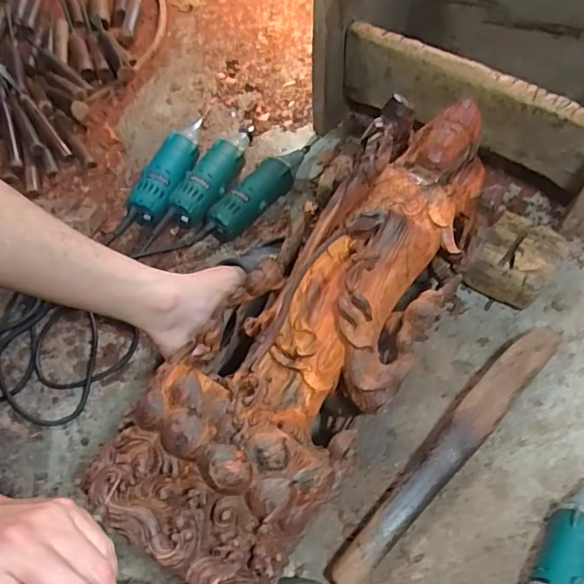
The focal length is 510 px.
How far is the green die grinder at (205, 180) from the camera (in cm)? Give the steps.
Edges: (246, 132), (176, 222)
Real size: about 17.1 cm
Size in the image = sqrt((246 - 176)^2 + (222 - 132)^2) = 114 px
Depth = focal length * real size / size in the image = 510 * 17.1 / 114 = 76.5 cm
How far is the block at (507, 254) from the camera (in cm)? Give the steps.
Edges: (528, 221), (490, 299)
Real size: about 11.8 cm
Size in the image = sqrt((528 - 490)^2 + (299 - 221)^2) = 87 px
Depth = focal length * real size / size in the image = 510 * 11.8 / 87 = 69.2 cm
